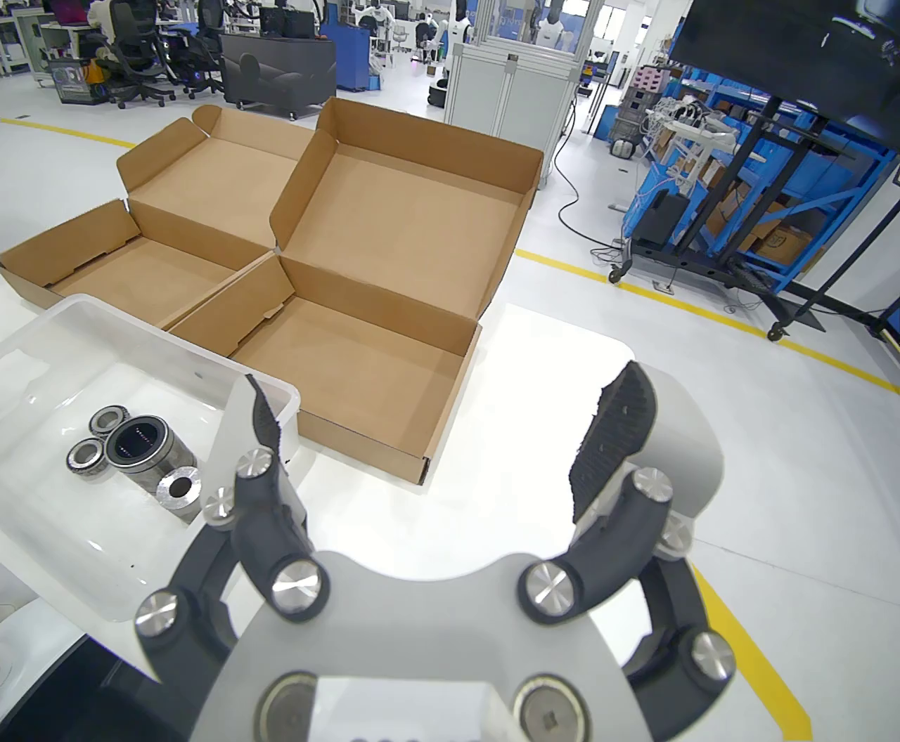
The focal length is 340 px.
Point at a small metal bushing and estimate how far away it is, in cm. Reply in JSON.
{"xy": [145, 449], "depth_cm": 30.6}
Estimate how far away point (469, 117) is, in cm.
268.0
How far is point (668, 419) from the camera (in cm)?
7.9
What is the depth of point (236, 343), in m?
0.439
